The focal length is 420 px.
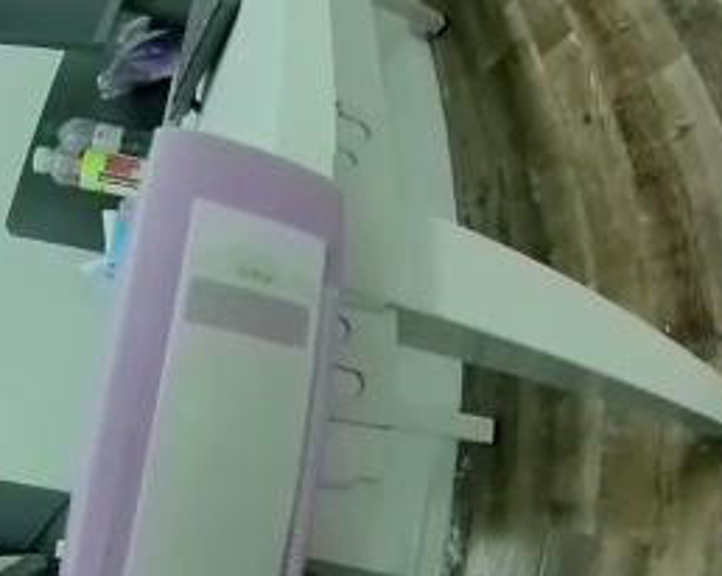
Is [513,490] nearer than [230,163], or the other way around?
[230,163]

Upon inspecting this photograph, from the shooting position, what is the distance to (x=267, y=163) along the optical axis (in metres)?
0.071

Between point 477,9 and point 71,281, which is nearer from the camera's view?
point 71,281

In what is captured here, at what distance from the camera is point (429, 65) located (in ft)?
4.539

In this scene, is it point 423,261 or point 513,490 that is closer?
point 423,261

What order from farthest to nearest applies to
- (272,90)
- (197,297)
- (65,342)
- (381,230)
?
(65,342), (381,230), (272,90), (197,297)

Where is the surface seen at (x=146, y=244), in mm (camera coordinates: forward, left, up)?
(57, 30, 7)

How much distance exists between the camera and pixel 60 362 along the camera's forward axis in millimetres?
724

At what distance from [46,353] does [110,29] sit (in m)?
0.665

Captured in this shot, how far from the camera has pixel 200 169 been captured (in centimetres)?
6.4

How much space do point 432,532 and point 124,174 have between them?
1.019m

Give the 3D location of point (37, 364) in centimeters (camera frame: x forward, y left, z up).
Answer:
(69.4, 66.0, -15.4)

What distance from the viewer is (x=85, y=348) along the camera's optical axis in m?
0.763

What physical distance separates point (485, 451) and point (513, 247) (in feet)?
1.486

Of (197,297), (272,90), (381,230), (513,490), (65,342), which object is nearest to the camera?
(197,297)

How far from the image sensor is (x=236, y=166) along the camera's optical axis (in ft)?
0.221

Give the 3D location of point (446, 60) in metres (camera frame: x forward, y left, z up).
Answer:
(1.349, -0.300, 0.688)

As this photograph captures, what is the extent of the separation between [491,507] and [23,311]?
1.125 metres

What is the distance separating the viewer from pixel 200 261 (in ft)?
0.198

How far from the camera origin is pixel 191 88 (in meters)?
0.320

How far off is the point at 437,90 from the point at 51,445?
145.1cm

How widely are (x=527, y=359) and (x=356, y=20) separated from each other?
0.199 m

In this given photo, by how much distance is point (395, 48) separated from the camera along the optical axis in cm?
133.4
